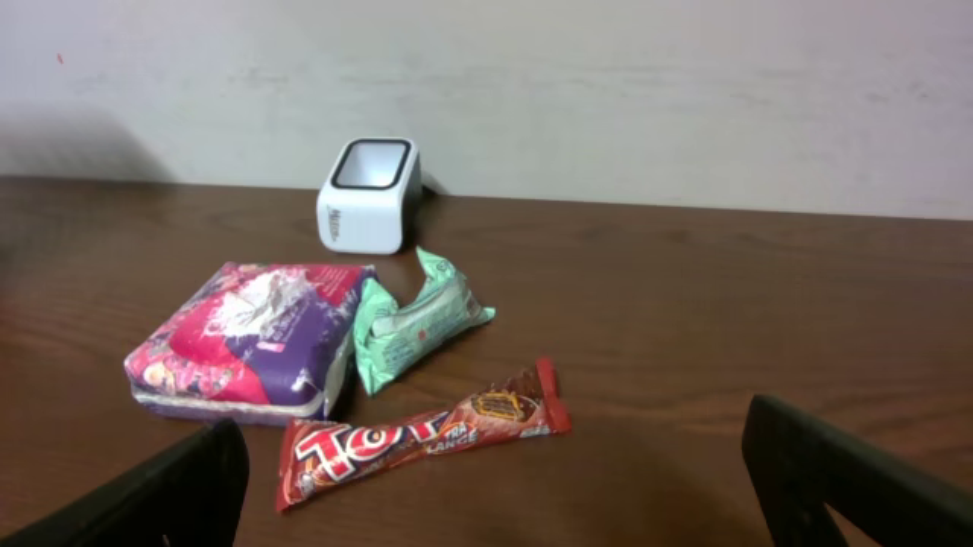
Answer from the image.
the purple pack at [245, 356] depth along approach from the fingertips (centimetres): 16.8
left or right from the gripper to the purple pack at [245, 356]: left
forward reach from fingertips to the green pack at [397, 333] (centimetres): 20.9
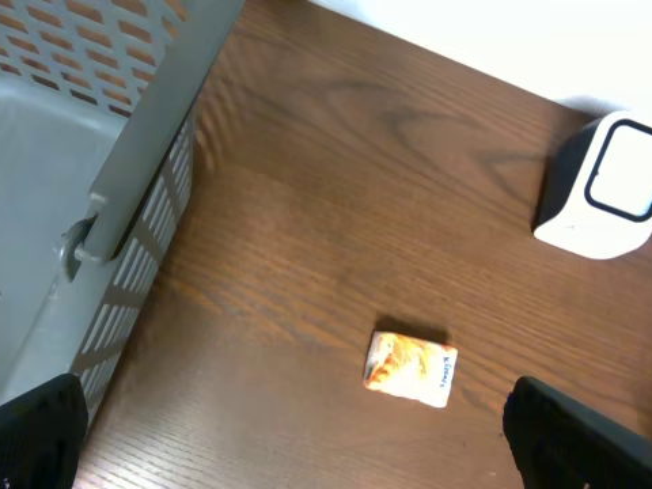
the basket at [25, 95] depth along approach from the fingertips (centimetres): 35.7
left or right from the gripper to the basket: left
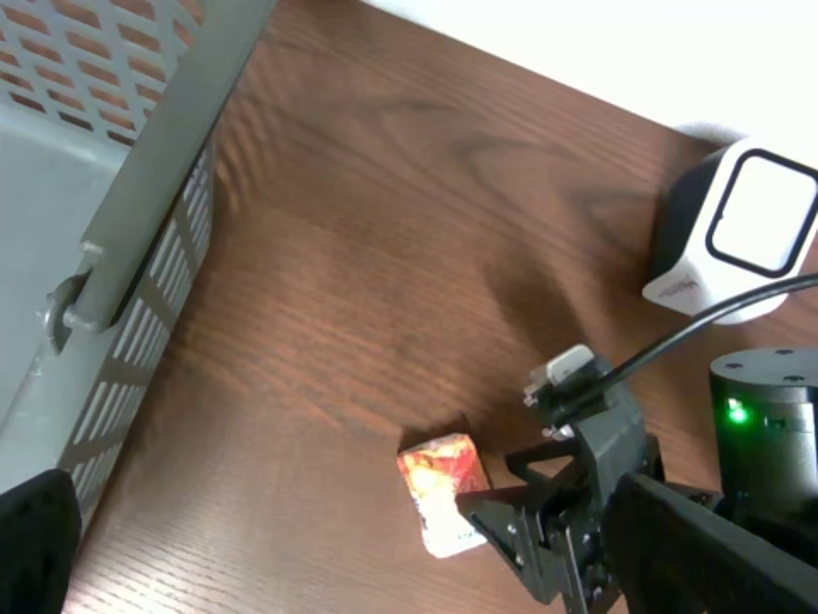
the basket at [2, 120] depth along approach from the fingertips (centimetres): 35.6
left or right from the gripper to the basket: left
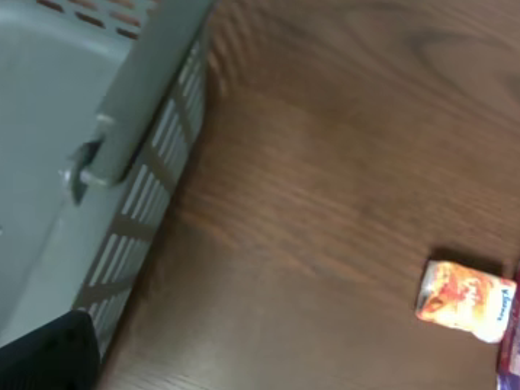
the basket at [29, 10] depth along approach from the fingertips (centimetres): 34.8
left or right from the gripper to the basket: left
